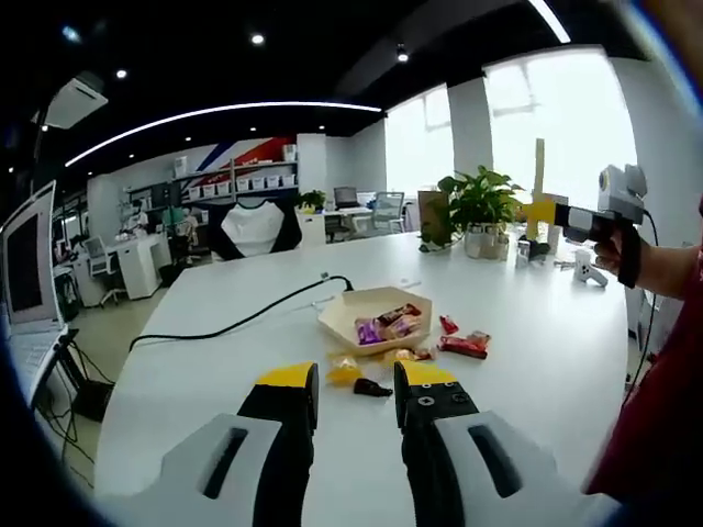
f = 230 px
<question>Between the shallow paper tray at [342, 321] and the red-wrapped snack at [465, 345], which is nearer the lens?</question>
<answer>The red-wrapped snack.</answer>
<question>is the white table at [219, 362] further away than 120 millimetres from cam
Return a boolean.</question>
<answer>True</answer>
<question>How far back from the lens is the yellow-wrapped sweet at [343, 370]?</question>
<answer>280 millimetres.</answer>
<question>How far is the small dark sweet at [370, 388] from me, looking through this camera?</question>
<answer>263 millimetres.</answer>
